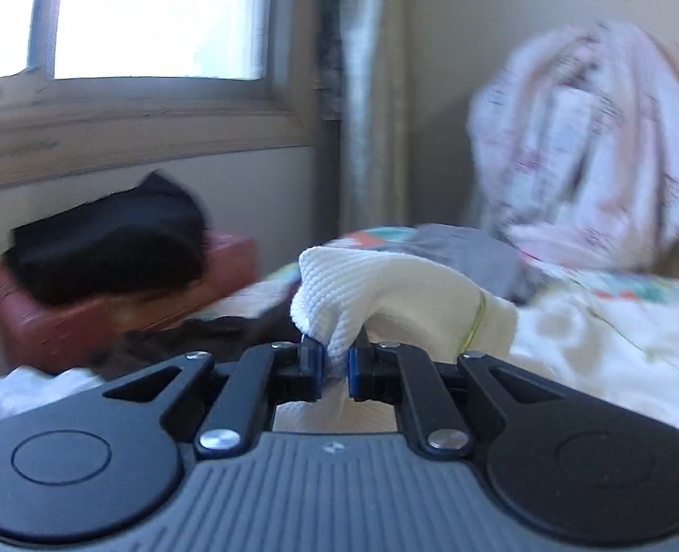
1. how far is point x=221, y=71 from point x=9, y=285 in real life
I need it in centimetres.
86.0
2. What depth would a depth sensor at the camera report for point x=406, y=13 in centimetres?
113.7
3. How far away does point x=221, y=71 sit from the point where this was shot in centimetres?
98.2
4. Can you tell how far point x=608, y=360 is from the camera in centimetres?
39.4
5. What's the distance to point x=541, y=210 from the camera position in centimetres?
87.7
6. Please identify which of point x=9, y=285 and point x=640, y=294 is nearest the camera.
point x=9, y=285
